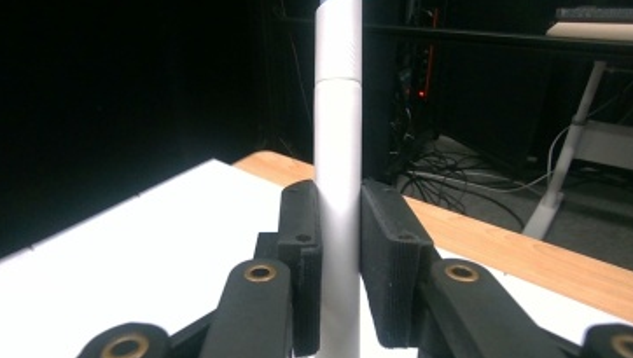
Between the pen at 338,110 and the surface at 137,219, how far is it? Answer: 0.404 m
I'm wondering how far the surface at 236,261 is from the surface at 469,41. Answer: 0.852 m
Compute the depth of the pen at 338,110 in camera coordinates. Answer: 0.088 m
I'd like to know the distance between the surface at 180,151 and the surface at 530,135. Answer: 1.330 m
which of the surface at 180,151 and the surface at 236,261 does the camera see from farther away Answer: the surface at 180,151
quick check: the surface at 530,135 or the surface at 214,233 closer to cam? Answer: the surface at 214,233
For the surface at 469,41 and the surface at 137,219, whose distance to the camera is larger? Answer: the surface at 469,41
If I'm looking through this camera, how far away is the surface at 532,173? Answer: 1.680 m
